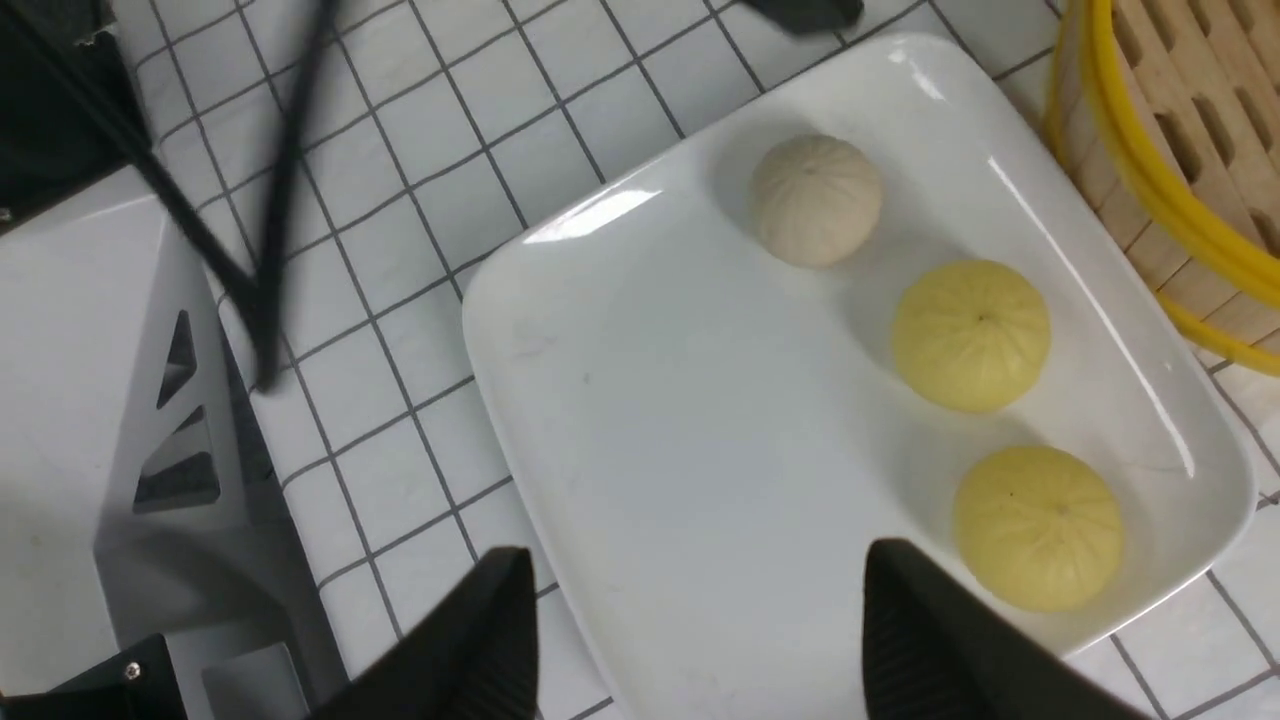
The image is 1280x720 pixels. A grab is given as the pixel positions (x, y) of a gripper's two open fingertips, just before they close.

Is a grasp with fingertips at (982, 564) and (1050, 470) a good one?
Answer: No

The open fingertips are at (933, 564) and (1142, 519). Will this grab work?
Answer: Yes

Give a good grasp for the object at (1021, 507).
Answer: [[974, 629], [1083, 428]]

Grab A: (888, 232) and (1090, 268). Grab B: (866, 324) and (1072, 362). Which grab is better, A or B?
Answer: B

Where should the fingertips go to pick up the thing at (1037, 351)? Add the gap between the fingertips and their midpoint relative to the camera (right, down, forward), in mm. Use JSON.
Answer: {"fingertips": [[867, 318], [1073, 370]], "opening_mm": 77, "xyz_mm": [117, -13, 346]}

